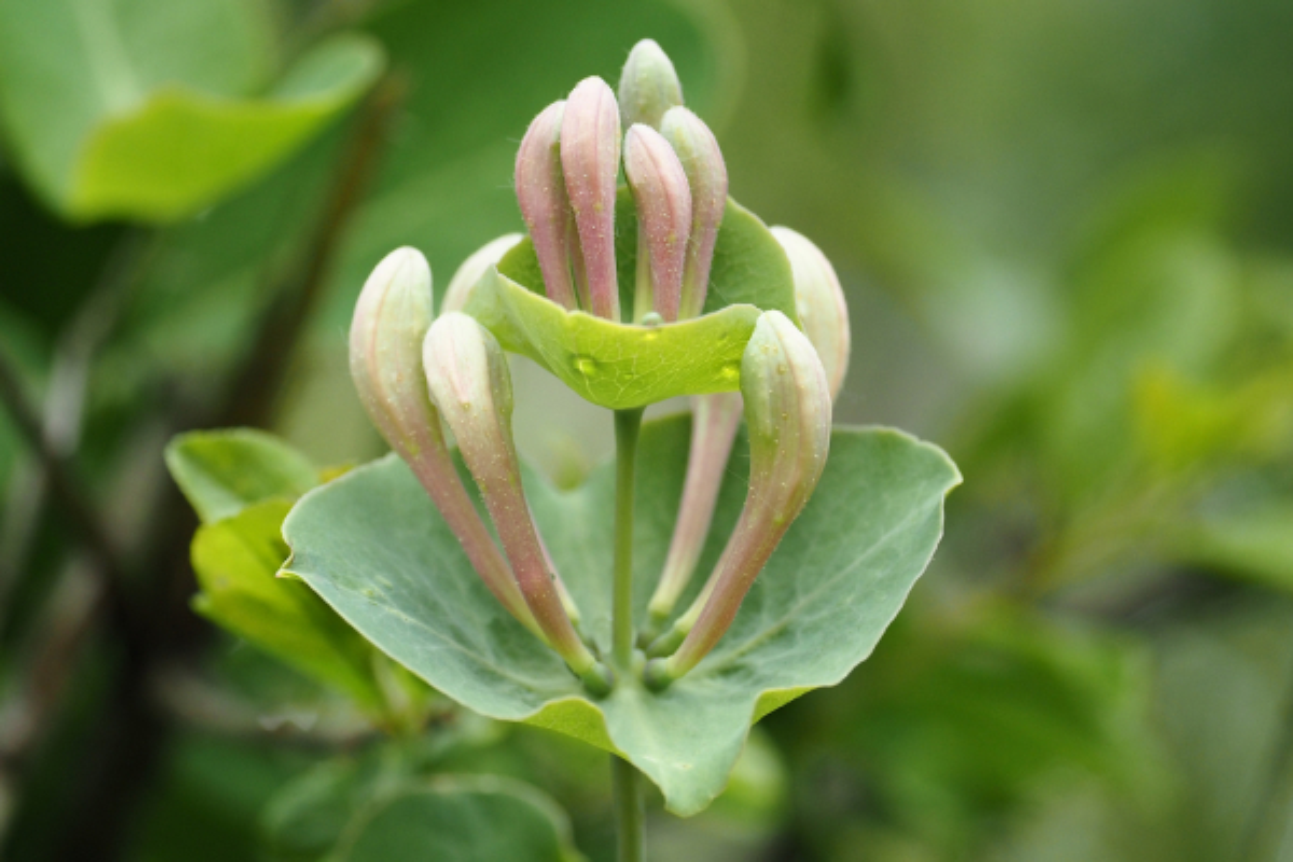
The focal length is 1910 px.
Can u tell how long the fused pair of leaves near (634, 723) is
5.7 centimeters
Next: overall length of the elongated flower tube near (414, 412).
3.5 centimeters
